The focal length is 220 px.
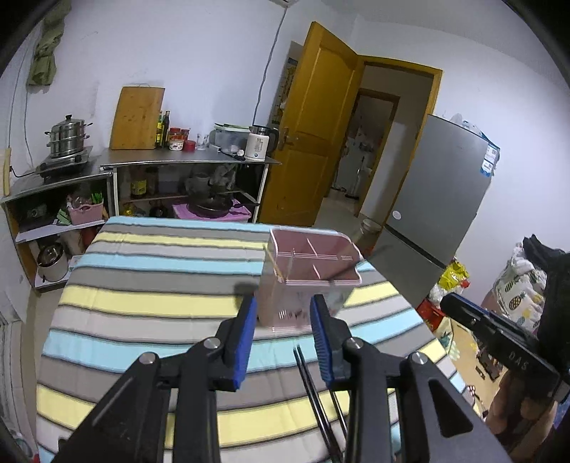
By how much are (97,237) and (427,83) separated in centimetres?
354.5

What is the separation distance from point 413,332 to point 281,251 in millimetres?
341

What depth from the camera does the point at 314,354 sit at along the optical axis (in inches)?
12.52

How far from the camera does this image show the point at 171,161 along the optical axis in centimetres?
101.0

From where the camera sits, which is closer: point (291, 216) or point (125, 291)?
point (125, 291)

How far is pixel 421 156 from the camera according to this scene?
3.283 feet

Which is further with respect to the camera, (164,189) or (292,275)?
(164,189)

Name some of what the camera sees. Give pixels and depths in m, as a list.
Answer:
- wooden chopstick (276,265): 0.309 m
- striped tablecloth (153,274): 0.362 m
- steel counter (185,159): 1.091 m
- pink divided utensil holder (308,265): 0.345 m

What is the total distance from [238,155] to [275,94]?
0.80m

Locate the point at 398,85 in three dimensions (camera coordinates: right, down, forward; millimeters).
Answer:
(1672, -2283, 2180)

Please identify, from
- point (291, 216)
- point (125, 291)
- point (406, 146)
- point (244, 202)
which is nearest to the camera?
point (125, 291)

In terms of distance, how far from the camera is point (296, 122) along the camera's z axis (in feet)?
5.00

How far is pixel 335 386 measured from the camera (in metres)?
0.06

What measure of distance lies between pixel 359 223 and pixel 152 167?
107.20 inches

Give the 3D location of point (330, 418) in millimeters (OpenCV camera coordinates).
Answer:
(67, 240, 227)

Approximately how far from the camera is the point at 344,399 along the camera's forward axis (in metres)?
0.26

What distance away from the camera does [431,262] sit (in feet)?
3.52

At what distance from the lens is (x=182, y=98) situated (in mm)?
1169
